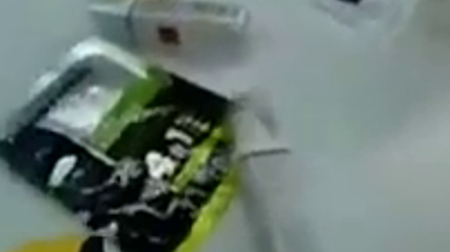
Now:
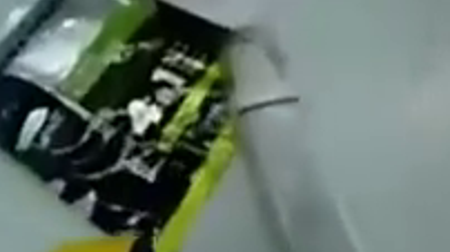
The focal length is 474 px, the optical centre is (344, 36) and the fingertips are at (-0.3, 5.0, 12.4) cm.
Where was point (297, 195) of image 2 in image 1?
[283, 222]
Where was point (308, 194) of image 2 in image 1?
[293, 221]
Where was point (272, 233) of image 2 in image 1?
out of view
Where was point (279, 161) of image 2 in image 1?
[270, 197]
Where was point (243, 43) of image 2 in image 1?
[241, 111]
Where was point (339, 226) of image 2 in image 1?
[318, 245]
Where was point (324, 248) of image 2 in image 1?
out of view
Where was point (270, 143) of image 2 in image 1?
[262, 184]
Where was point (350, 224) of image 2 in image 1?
[327, 243]
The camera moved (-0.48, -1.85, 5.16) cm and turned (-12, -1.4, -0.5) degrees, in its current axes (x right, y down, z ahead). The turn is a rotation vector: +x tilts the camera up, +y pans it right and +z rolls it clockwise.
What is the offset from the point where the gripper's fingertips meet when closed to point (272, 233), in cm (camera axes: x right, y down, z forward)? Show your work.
Match in image 1: out of view, so can't triangulate
Depth ~ 18.1 cm
Right of the camera ~ -2.9 cm
Down from the camera ~ 8.1 cm
From the fingertips = (right, down, depth) - fingertips = (-2.9, 8.1, 18.1) - (-0.3, 5.0, 12.4) = (-2.6, 3.1, 5.7) cm
Between the fingers? no
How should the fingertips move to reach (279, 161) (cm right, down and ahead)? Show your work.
Match in image 1: (270, 197)
Lens distortion: small
Without the rotation = (270, 197) rotated by (12, 1.4, 0.5) degrees = (284, 91)
Parallax in y = 91 - 161 = -70 px
Pixels from centre = 91 - 36 = 55 px
Depth = (focal length * move down - pixels from centre * move ahead) / parallax = (474 * (-1.85) - 55 * 5.16) / (-70) = (-876.9 - 283.8) / (-70) = -1160.7 / (-70) = 16.6 cm
Right of the camera = (x - centre x) * depth / focal length = (279 - 344) * 16.6 / 474 = -2.3 cm
Down from the camera = (y - centre y) * depth / focal length = (161 - 36) * 16.6 / 474 = 4.4 cm
From the fingertips = (right, down, depth) - fingertips = (-2.3, 4.4, 16.6) - (-0.3, 5.0, 12.4) = (-2.0, -0.6, 4.2) cm
Between the fingers? no
